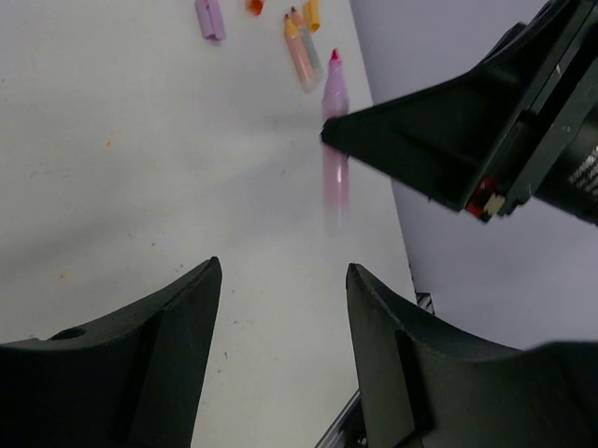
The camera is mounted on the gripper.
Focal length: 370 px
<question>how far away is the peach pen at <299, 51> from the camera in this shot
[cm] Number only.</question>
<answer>49.0</answer>
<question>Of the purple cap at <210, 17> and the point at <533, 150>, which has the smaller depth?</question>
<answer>point at <533, 150></answer>
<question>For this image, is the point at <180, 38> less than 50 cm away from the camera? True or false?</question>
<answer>true</answer>
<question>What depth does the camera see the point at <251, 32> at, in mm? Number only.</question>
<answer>439</answer>
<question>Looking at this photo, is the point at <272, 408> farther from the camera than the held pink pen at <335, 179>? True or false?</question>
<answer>true</answer>
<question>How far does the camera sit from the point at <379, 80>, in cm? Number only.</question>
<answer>71.4</answer>
